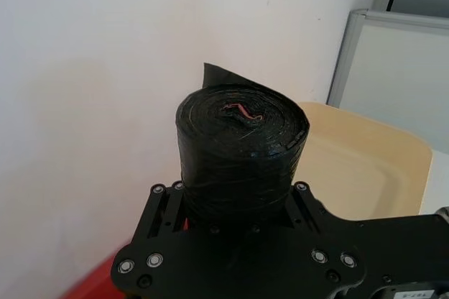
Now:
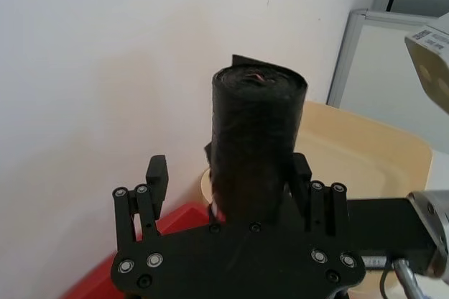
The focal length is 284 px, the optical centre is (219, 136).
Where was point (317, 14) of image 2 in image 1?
[318, 14]
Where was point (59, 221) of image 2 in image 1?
[58, 222]
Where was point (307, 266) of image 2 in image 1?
on the gripper
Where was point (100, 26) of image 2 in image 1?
[98, 27]
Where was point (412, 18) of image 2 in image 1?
[412, 18]
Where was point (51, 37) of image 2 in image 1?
[48, 37]
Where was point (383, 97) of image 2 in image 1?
[384, 97]
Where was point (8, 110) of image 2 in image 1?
[5, 111]
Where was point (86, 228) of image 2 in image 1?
[85, 230]
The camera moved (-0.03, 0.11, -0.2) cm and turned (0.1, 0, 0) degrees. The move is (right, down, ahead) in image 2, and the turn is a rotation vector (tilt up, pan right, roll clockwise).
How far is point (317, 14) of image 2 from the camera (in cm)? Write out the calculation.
Match in image 1: (318, 14)
Lens distortion: small
Corrected for the turn = (318, 14) rotated by (-0.1, 0, 0) degrees = (318, 15)
Parallax in x = 318 - 317 = 1 px, too small to triangulate
Estimated depth ~ 53.9 cm
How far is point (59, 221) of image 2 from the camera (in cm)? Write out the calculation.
Match in image 1: (58, 222)
Lens distortion: small
Corrected for the turn = (58, 222) rotated by (-0.1, 0, 0) degrees = (58, 223)
Parallax in y = 223 - 221 = 2 px, too small to triangulate
Estimated depth ~ 22.3 cm
